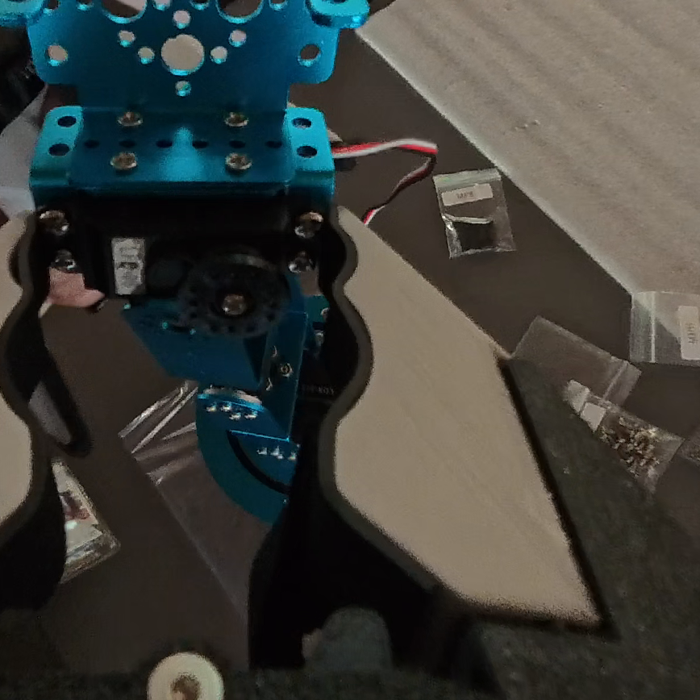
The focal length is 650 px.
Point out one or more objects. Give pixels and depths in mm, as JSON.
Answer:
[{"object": "dark table", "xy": [550, 300], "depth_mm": 430}, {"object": "foam sheet", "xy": [634, 48], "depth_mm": 468}]

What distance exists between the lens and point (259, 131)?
4.74 inches

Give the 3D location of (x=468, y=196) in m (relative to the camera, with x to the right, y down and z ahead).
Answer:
(0.071, -0.103, 0.446)

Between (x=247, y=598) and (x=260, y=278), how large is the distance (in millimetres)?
311

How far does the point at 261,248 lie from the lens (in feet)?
0.409

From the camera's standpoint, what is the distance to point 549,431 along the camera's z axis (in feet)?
0.294

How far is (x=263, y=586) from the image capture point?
1.233 ft

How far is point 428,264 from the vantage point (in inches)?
17.28

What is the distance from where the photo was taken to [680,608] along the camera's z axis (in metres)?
0.073

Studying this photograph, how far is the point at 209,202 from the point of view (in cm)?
11.9

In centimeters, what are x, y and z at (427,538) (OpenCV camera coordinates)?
(0.7, 1.9, 7.4)

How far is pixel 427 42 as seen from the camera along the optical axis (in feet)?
1.568
